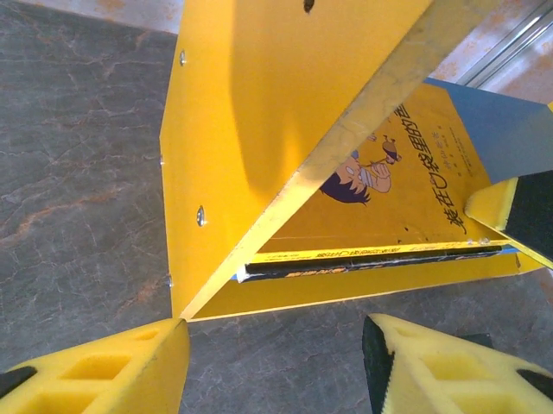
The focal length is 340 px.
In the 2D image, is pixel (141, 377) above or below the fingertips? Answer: below
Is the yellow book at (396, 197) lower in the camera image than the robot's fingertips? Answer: no
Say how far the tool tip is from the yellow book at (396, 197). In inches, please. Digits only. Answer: 5.9
